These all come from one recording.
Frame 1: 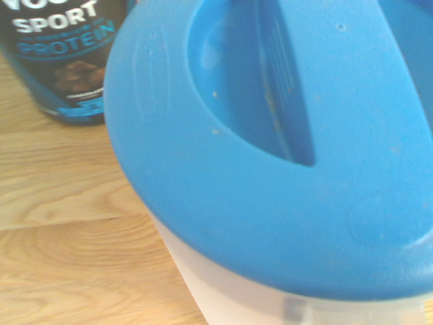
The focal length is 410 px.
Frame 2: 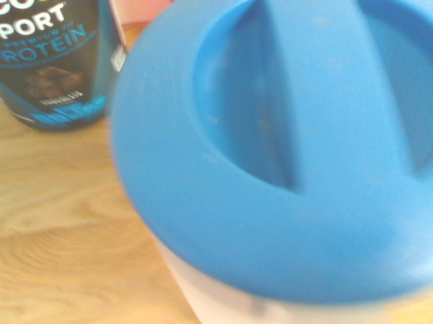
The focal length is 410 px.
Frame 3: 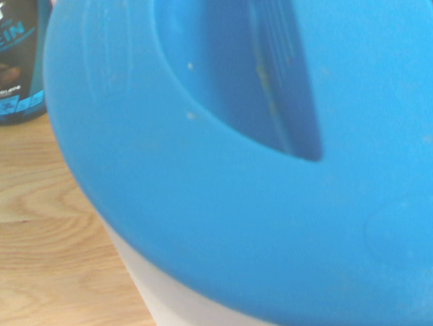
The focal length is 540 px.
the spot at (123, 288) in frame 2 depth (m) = 0.327
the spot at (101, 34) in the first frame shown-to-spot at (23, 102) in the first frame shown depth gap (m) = 0.106
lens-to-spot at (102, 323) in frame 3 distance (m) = 0.410
